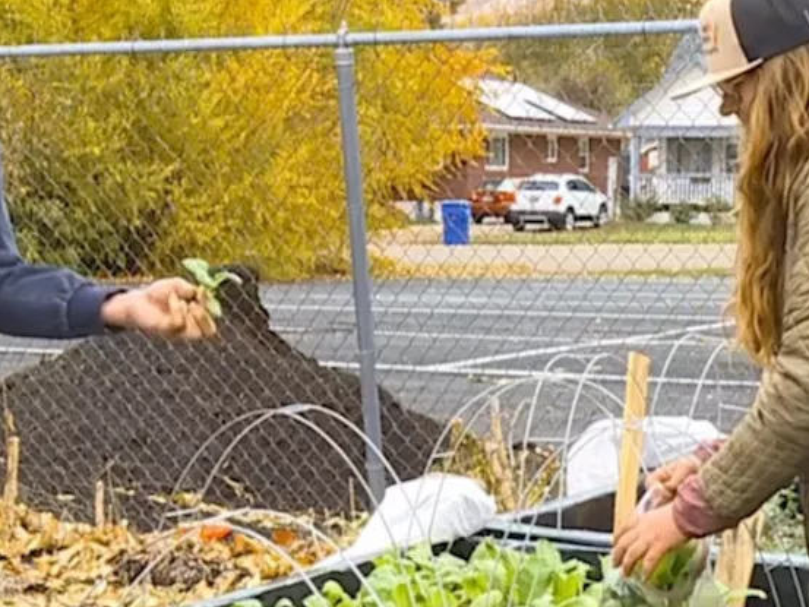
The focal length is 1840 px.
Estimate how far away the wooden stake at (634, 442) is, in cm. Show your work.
Edges: (638, 351), (624, 524)
Physical size ≈ 30.5 cm
Size in pixels = sqrt((638 - 624)^2 + (524 - 351)^2) = 174 px
Depth = focal length * physical size / size in pixels = 1840 * 30.5 / 174 = 322.5 cm
